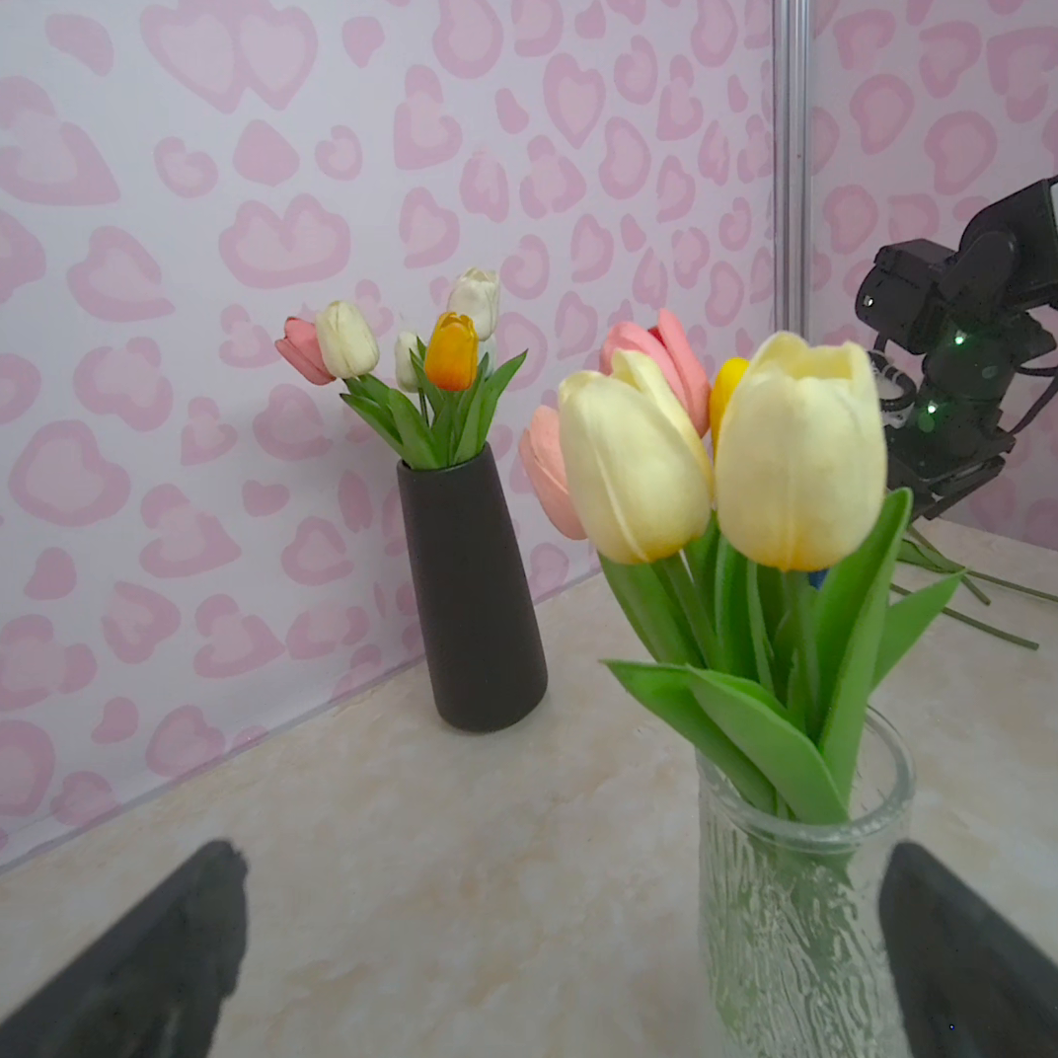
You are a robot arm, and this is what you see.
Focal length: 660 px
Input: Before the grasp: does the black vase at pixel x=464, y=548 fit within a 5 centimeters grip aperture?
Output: nope
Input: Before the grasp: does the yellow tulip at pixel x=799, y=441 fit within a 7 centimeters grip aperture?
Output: yep
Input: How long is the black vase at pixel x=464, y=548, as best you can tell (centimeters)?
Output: 20.5 centimeters
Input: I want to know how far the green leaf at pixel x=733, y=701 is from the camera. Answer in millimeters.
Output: 157 millimeters
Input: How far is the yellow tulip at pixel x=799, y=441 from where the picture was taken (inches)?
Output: 4.7 inches
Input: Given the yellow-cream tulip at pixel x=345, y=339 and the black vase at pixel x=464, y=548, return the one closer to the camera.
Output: the yellow-cream tulip
